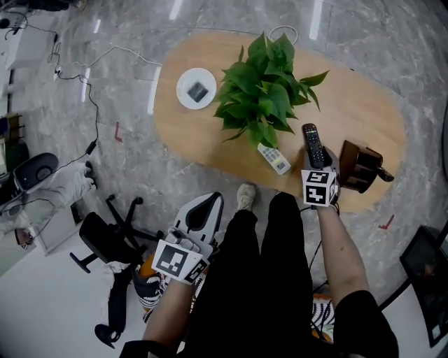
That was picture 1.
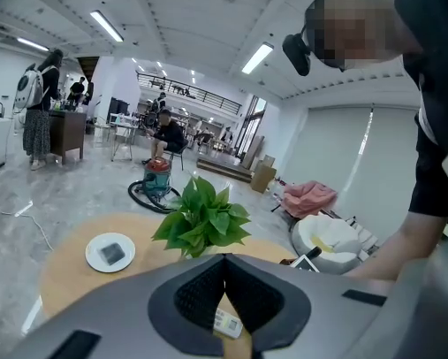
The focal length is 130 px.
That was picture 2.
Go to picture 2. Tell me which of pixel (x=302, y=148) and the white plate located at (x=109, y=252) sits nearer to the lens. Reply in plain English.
Of pixel (x=302, y=148) and the white plate located at (x=109, y=252), the shallower in depth is the white plate located at (x=109, y=252).
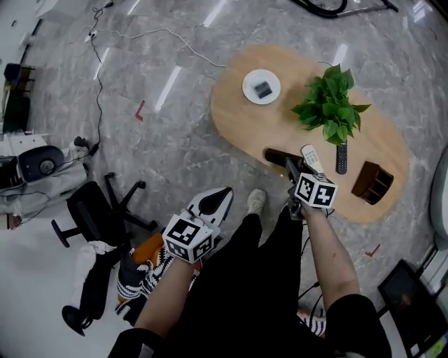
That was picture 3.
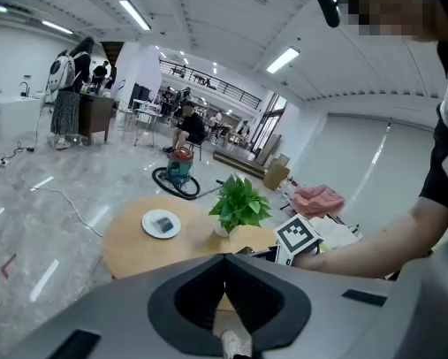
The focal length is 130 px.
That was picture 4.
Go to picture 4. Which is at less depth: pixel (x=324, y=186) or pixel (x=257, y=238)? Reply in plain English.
Looking at pixel (x=324, y=186) and pixel (x=257, y=238), what sits nearer the lens is pixel (x=257, y=238).
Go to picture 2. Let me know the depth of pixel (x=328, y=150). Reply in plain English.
The image puts pixel (x=328, y=150) at a depth of 2.28 meters.
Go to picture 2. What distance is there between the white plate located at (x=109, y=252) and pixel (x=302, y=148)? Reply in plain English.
Going straight from the white plate located at (x=109, y=252) to pixel (x=302, y=148) covers 3.60 meters.
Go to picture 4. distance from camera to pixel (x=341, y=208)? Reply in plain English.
Pixel (x=341, y=208) appears at a camera distance of 1.89 meters.
